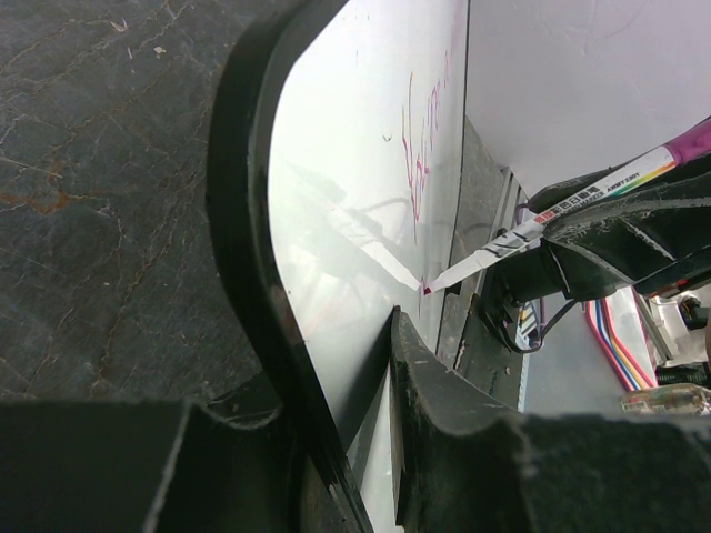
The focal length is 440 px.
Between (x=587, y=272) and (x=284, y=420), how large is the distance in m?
0.48

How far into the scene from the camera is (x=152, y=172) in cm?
24.9

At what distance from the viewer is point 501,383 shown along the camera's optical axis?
47.8cm

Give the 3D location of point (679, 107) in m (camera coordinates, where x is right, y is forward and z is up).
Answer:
(0.482, 0.656, 0.244)

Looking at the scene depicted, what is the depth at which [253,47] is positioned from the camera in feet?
0.21

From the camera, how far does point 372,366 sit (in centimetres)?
12.3

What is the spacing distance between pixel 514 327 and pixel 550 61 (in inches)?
16.89

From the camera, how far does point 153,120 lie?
0.859 feet

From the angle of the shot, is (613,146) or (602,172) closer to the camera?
(602,172)

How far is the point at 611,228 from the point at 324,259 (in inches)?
6.88

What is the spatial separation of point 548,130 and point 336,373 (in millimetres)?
763

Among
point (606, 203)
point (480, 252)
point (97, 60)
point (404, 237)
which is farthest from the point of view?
point (97, 60)

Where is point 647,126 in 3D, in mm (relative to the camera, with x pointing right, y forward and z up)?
(454, 687, 226)

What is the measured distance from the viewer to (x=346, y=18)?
0.09m

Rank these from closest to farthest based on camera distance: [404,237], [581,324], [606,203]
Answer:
[404,237]
[606,203]
[581,324]

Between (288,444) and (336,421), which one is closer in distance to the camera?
(288,444)

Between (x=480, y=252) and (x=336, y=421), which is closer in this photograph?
(x=336, y=421)

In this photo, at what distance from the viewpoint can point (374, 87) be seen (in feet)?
0.36

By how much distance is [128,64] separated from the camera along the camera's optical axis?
0.26 m

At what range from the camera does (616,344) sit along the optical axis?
2.878 feet

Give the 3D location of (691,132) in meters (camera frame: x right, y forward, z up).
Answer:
(0.139, 0.181, 0.057)

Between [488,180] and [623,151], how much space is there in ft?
0.81
